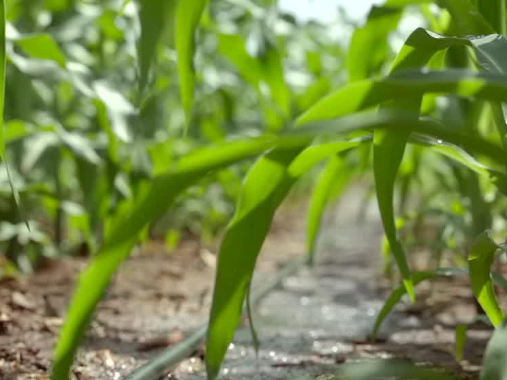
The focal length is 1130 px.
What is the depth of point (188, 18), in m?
0.755
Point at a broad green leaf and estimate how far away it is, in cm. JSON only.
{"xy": [398, 139], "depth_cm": 74.1}
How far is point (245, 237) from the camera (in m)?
0.696
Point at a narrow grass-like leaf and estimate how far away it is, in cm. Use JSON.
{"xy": [503, 371], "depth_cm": 62.1}
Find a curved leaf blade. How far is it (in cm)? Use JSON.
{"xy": [252, 238], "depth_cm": 69.6}
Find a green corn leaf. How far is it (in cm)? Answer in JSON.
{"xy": [163, 201], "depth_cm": 59.3}
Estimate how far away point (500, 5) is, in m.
0.834
